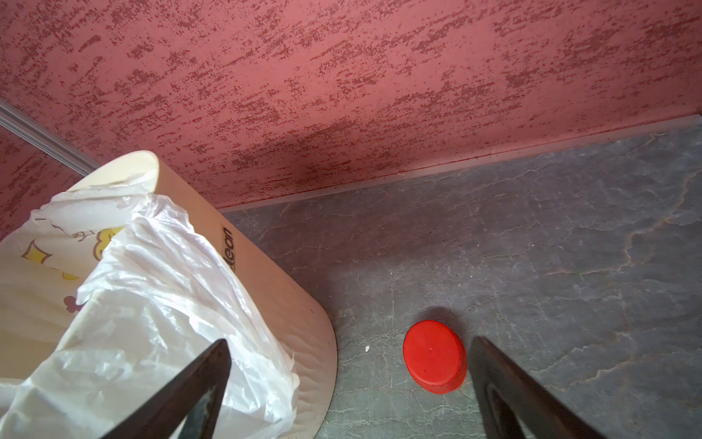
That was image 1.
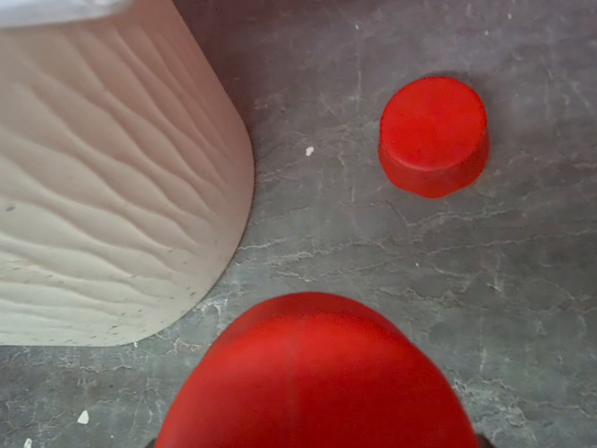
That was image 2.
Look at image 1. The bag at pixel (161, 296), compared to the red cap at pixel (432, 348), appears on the left side in the image.
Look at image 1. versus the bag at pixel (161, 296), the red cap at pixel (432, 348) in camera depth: farther
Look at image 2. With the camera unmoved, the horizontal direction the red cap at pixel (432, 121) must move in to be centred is left.
